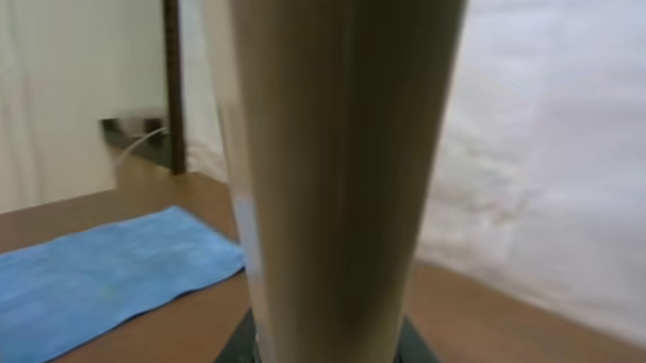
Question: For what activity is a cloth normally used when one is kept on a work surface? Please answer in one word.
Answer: Wiping

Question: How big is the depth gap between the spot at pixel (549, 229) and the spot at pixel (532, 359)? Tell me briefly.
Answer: 64 mm behind.

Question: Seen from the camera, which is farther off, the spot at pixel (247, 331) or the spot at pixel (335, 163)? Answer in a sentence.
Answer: My answer is the spot at pixel (247, 331).

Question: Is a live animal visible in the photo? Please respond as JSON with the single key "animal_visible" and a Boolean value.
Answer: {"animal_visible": false}

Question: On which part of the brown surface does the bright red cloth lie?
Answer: The cloth is blue, not red; it lies on the left.

